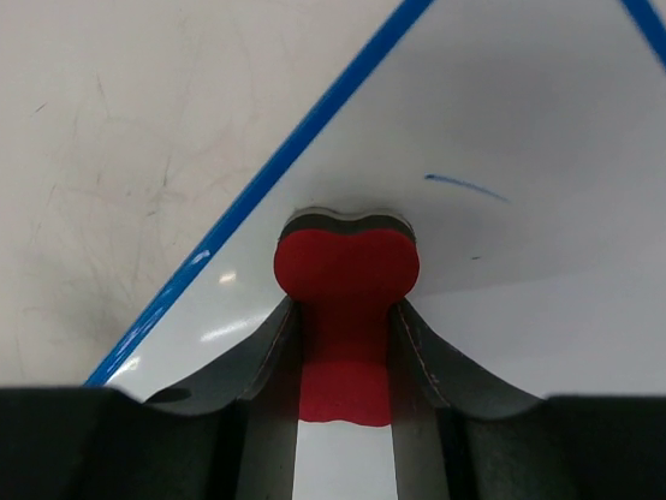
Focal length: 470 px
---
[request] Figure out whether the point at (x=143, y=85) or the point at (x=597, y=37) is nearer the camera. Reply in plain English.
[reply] The point at (x=597, y=37) is in front.
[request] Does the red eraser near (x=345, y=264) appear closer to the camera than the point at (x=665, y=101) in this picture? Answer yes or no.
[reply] Yes.
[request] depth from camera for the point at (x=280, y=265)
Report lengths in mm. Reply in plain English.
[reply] 134 millimetres from the camera.
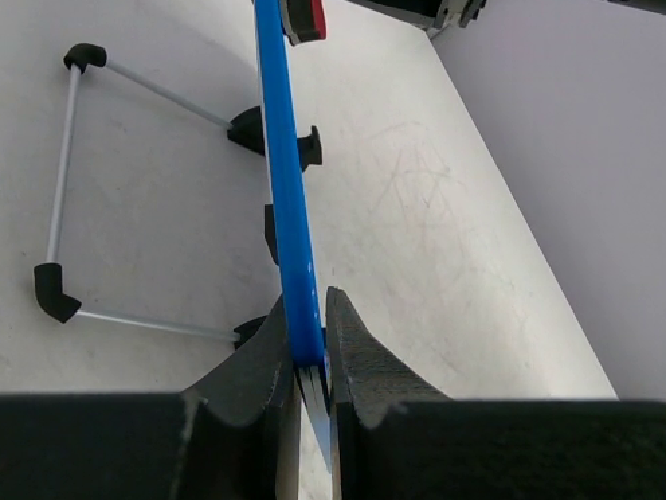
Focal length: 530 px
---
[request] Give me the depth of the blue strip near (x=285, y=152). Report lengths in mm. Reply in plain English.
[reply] Looks like 106 millimetres.
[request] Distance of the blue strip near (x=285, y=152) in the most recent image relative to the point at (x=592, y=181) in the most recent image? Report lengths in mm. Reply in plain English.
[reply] Around 766 millimetres.
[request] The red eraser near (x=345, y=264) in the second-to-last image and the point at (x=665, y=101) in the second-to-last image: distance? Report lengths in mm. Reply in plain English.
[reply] They're about 207 millimetres apart.
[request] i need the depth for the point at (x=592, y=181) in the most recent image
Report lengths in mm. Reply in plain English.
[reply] Around 763 millimetres.
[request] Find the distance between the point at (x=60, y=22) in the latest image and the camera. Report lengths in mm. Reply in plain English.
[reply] The camera is 288 millimetres from the point at (x=60, y=22) in the latest image.
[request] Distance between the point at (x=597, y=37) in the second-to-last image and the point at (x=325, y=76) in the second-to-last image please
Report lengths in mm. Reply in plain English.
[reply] I'd say 158 millimetres.
